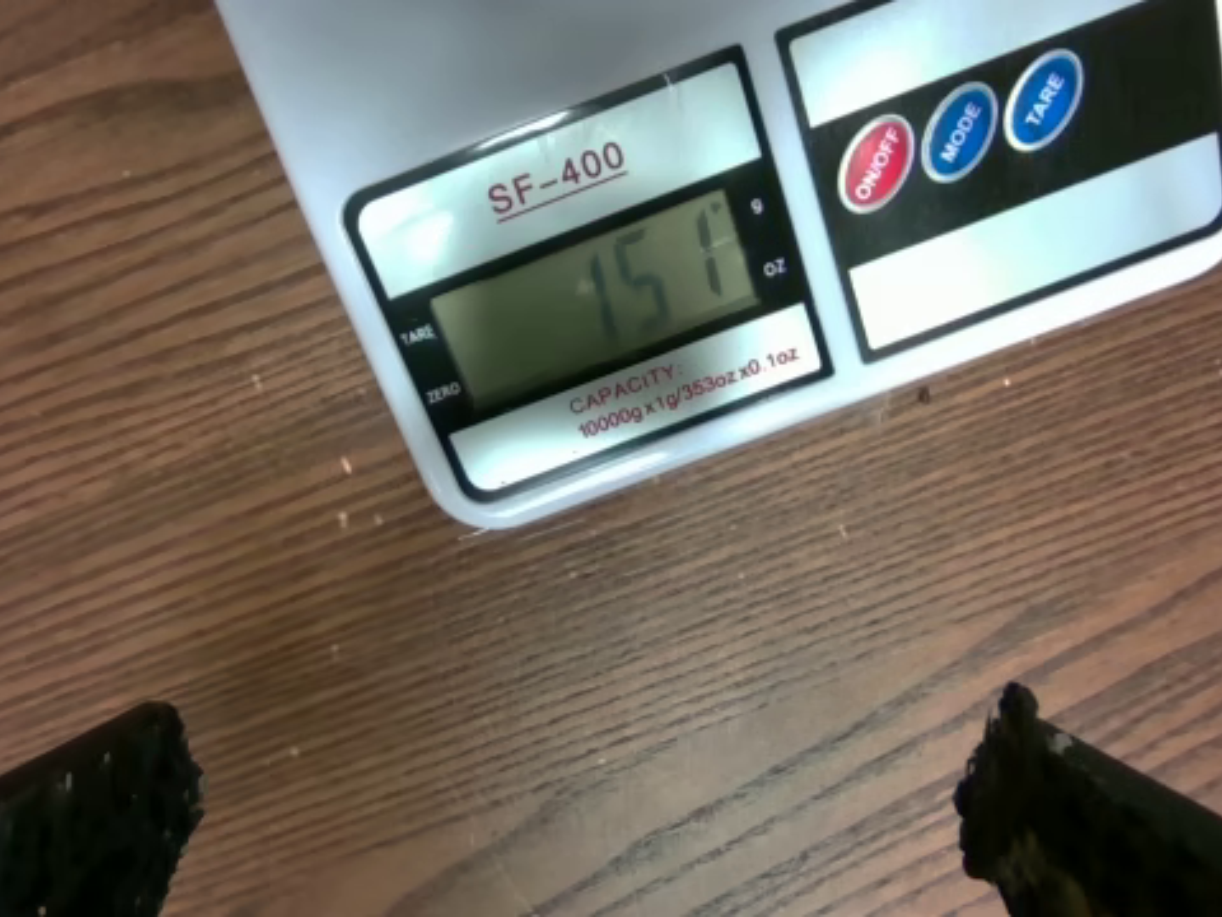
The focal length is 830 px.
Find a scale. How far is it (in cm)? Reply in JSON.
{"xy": [800, 233], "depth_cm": 13.7}
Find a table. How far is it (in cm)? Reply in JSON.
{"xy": [90, 383], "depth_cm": 15.6}
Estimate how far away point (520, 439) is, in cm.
14.4
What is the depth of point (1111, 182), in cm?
13.8
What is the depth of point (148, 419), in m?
0.157
